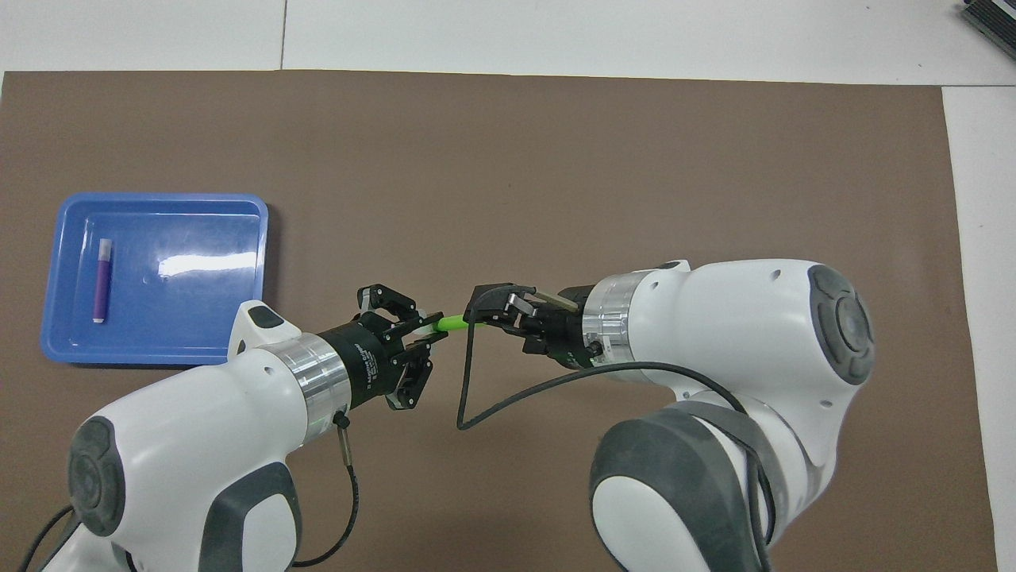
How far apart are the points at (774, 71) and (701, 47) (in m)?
0.132
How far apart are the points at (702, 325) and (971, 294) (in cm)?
83.5
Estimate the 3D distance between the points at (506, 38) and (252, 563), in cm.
85.9
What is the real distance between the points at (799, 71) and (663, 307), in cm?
79.1
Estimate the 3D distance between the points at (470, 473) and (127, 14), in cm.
97.9
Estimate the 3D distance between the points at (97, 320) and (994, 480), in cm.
142.8
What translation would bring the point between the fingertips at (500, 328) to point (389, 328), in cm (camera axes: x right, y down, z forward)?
-11.1, -0.3, -4.4
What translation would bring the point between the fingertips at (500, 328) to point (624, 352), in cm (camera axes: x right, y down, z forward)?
9.4, 0.2, -19.3
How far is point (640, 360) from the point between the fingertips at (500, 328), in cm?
22.2
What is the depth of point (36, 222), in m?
0.890
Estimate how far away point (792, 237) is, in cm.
89.5
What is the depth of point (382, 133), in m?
0.921
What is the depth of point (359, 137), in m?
0.922
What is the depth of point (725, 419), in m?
0.325
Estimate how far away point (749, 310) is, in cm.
32.1
